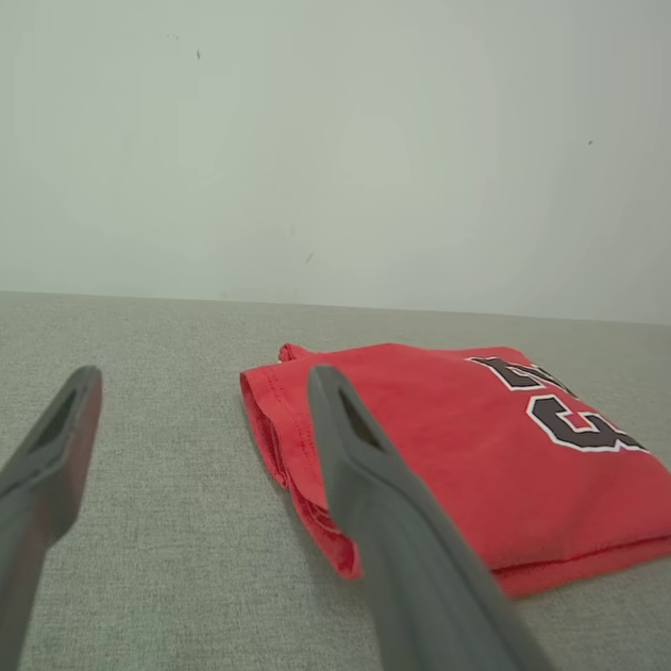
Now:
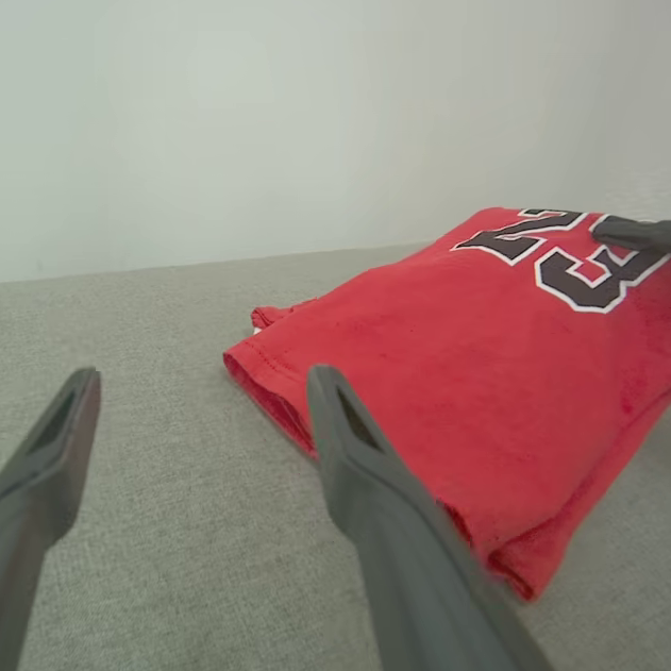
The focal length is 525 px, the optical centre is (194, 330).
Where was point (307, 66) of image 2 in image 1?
[487, 153]
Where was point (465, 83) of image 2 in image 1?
[645, 178]
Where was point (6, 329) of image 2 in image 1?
[226, 327]
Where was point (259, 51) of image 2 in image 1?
[444, 138]
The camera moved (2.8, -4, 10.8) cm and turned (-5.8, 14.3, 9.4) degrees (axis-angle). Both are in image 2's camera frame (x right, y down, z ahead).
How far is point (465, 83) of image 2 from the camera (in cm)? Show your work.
Same point in image 1: (645, 178)
Lens distortion: too large to triangulate
Depth ≈ 66.9 cm
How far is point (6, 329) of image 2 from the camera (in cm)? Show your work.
Same point in image 1: (226, 327)
Lens distortion: small
With the camera's turn undone = (226, 327) rotated by (5.8, -14.3, -9.4) degrees = (89, 279)
Parallax in x = 89 - 6 = 83 px
Pixels from centre = 89 - 194 = -105 px
Depth = (focal length * move right - pixels from centre * move ahead) / parallax = (525 * 2.8 - (-105) * 10.8) / 83 = (1470 - (-1134)) / 83 = 2604 / 83 = 31.4 cm
